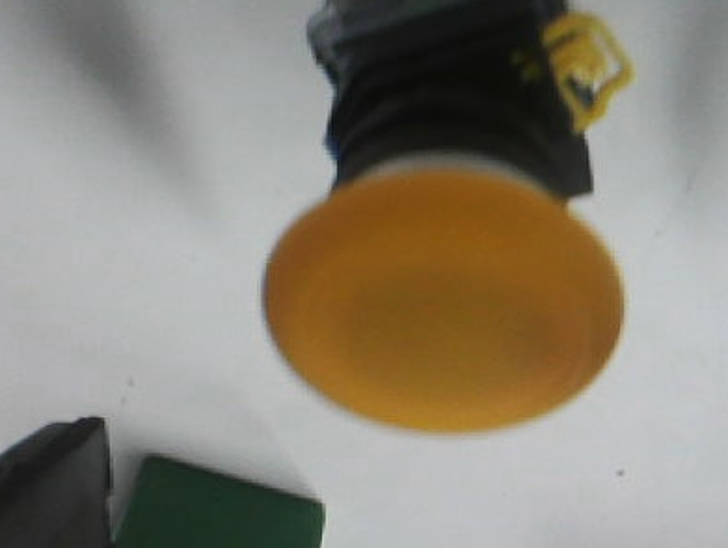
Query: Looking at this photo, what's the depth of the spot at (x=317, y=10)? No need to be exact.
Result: Approximately 15 cm
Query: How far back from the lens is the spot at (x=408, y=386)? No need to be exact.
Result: Approximately 10 cm
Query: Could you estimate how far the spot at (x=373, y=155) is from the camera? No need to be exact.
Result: Approximately 11 cm
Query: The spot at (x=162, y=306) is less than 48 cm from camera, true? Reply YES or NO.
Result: YES
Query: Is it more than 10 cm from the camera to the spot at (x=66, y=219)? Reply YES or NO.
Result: YES
